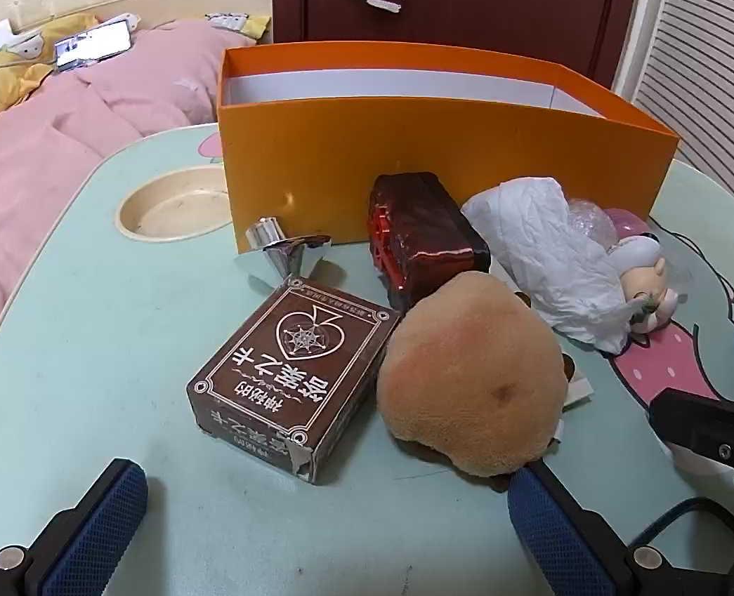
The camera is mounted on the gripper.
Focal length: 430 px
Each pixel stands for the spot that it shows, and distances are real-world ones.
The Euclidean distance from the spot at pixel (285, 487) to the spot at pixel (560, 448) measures 8.6 centimeters.
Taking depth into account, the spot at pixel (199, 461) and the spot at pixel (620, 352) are 15.9 centimeters apart.
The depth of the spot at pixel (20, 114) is 47.7 centimeters.
